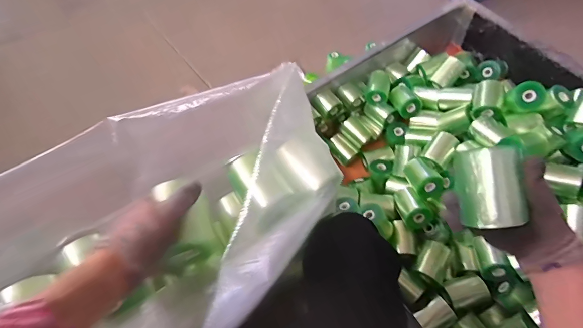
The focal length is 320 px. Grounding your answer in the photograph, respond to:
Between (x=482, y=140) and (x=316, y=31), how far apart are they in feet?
2.993

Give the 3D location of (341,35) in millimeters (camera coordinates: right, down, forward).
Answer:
(222, -568, 1407)

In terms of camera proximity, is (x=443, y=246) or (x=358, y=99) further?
(x=358, y=99)

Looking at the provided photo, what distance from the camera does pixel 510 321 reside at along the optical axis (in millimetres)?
674

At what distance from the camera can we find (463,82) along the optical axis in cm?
102.3

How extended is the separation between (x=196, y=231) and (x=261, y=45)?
1.290 m

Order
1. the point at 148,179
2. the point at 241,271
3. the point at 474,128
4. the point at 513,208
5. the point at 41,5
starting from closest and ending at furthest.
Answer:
the point at 241,271 < the point at 513,208 < the point at 148,179 < the point at 474,128 < the point at 41,5

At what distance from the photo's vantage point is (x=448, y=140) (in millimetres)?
810

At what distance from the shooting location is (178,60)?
1.256 meters

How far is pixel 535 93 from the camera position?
2.401ft

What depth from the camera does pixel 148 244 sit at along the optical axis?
286 mm

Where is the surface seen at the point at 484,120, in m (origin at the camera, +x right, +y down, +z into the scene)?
(0.473, -0.107, 0.789)

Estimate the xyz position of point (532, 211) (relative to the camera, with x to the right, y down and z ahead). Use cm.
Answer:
(25.6, 5.0, 34.4)

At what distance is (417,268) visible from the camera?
2.396 feet

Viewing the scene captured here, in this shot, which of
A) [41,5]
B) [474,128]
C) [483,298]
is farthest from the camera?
[41,5]

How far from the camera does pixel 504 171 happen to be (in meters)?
0.343

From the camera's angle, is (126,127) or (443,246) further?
(443,246)

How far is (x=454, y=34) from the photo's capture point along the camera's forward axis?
1.083 meters

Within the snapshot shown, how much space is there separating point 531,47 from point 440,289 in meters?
0.718

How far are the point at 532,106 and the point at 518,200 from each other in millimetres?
548

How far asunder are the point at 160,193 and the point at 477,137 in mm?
742

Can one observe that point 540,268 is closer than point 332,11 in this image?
Yes

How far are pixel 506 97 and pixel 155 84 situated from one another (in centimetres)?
116.0
